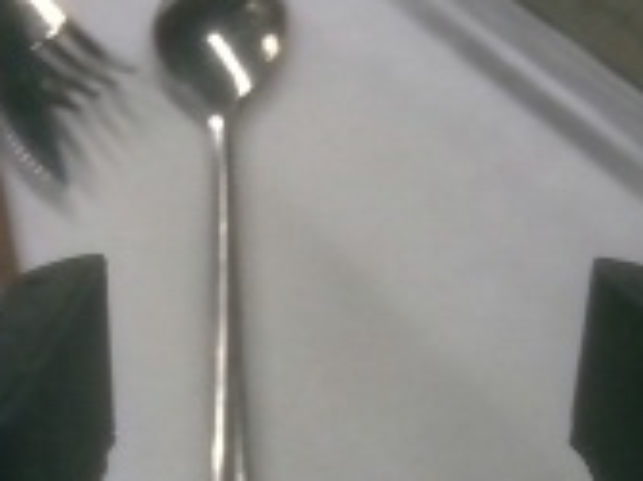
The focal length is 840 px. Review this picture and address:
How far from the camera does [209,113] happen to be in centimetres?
22.3

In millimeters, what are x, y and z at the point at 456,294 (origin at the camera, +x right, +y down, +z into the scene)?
(31, 13, 201)

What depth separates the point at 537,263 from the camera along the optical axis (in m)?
0.20

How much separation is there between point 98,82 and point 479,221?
10.9cm

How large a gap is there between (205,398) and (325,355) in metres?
0.03

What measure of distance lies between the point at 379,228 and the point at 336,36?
6.0 centimetres

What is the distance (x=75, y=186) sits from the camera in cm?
21.3

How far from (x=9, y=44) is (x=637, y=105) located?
0.549ft

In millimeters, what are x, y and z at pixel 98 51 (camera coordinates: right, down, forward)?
(-63, -53, 231)

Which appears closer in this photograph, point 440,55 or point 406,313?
point 406,313

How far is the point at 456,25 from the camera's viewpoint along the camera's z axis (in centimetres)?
23.5

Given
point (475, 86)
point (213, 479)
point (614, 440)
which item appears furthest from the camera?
point (475, 86)

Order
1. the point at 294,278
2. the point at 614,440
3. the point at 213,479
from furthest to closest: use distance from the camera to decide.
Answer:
the point at 294,278, the point at 213,479, the point at 614,440

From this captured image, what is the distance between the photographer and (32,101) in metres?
0.22

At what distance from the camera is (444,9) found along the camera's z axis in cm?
23.7

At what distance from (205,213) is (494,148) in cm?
7.6

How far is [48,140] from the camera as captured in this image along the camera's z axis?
0.700 ft

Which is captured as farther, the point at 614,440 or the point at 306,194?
the point at 306,194

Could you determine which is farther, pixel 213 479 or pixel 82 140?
pixel 82 140

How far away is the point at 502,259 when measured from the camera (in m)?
0.20

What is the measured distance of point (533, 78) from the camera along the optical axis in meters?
0.23

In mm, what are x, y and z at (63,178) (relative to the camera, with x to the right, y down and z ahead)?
(-67, -16, 212)

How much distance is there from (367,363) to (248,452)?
0.03m
